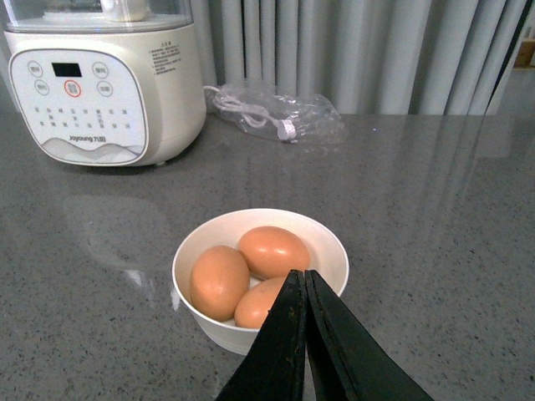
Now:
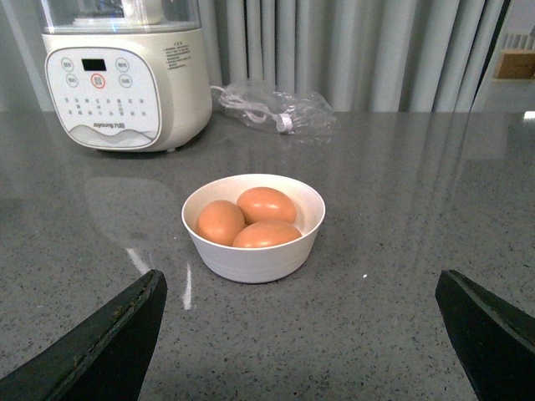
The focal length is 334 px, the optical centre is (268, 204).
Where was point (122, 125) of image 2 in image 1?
[103, 139]
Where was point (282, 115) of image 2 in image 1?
[284, 122]
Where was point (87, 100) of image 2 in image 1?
[61, 110]
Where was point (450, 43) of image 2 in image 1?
[468, 40]
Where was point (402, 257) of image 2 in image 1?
[436, 314]
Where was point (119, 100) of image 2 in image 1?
[98, 111]
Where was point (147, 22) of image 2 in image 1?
[129, 19]
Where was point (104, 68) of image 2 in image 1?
[79, 74]
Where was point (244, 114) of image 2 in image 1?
[242, 119]
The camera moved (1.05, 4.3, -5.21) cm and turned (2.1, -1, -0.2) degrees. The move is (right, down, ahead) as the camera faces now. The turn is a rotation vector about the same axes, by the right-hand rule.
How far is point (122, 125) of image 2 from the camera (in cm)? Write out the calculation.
Match in image 1: (103, 139)
Lens distortion: small
Without the rotation = (103, 139) rotated by (-2.1, 1, 0.2) degrees = (111, 152)
Shift in y = 152 - 125 = 27 px
Pixels from centre = 152 - 204 = -52 px
Depth = (focal length × move down - pixels from centre × move ahead) / shift = (334 × 4.3 - (-52) × (-5.21)) / 27 = (1436.2 - 270.92) / 27 = 1165.28 / 27 = 43.2 cm
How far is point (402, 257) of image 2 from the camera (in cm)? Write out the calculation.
Match in image 1: (436, 314)
Lens distortion: small
Without the rotation = (436, 314) rotated by (-2.1, 1, 0.2) degrees = (445, 329)
Shift in y = 329 - 257 = 72 px
Pixels from centre = 329 - 204 = 125 px
Depth = (focal length × move down - pixels from centre × move ahead) / shift = (334 × 4.3 - 125 × (-5.21)) / 72 = (1436.2 - (-651.25)) / 72 = 2087.45 / 72 = 29.0 cm
